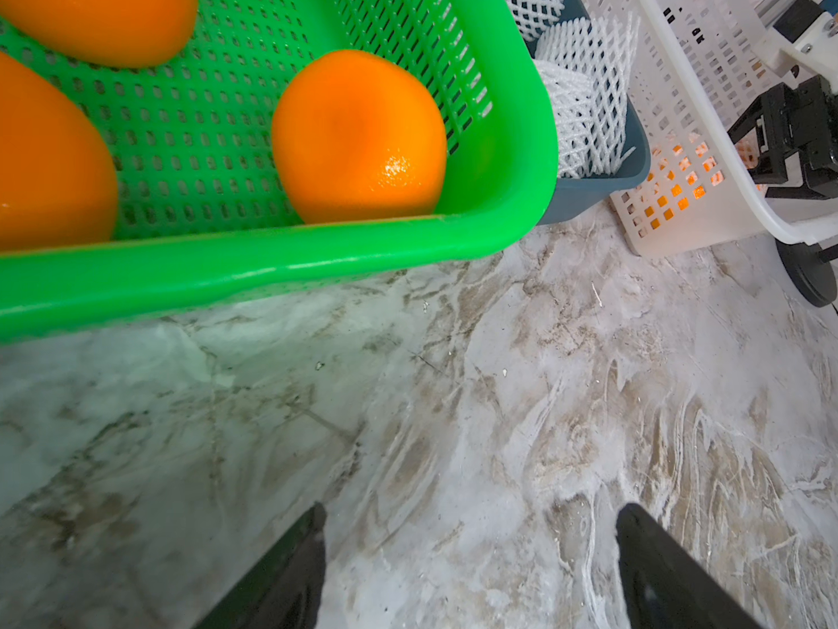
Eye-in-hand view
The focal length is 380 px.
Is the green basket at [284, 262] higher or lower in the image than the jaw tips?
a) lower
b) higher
b)
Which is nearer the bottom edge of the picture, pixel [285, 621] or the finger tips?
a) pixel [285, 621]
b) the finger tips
a)
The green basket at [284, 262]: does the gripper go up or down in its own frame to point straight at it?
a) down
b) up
b)
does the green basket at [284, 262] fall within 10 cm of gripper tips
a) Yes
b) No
a)
